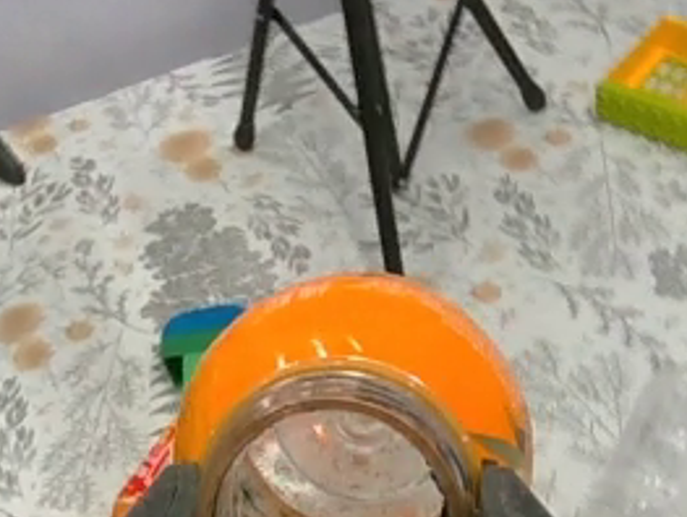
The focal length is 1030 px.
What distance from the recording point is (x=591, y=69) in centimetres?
89.1

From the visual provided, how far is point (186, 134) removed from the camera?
924 mm

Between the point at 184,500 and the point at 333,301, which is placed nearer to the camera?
the point at 184,500

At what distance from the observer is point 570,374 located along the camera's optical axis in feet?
2.200

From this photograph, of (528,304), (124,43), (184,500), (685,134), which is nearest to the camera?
(184,500)

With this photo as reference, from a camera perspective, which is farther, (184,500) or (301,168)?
(301,168)

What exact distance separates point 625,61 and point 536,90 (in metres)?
0.076

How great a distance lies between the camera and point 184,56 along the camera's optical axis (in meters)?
1.052

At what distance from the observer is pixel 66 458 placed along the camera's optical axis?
0.693 m

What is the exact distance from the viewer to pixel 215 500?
13.5 centimetres

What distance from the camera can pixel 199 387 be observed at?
164mm

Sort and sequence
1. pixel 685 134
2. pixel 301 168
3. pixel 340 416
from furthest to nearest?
pixel 301 168 → pixel 685 134 → pixel 340 416

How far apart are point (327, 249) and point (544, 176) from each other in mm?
179

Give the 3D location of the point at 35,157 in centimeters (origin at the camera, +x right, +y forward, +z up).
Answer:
(-27.8, 94.1, 8.9)

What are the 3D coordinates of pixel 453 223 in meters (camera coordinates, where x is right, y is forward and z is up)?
(0.084, 0.789, 0.025)

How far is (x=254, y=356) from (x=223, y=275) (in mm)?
637

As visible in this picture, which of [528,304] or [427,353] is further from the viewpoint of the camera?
[528,304]

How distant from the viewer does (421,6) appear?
1005 millimetres

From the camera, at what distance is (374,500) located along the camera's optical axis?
144 millimetres

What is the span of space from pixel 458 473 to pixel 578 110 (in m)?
0.756

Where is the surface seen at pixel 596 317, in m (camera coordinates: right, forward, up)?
(0.174, 0.701, -0.041)

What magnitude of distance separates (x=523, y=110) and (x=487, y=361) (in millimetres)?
729

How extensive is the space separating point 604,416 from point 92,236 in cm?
44.1
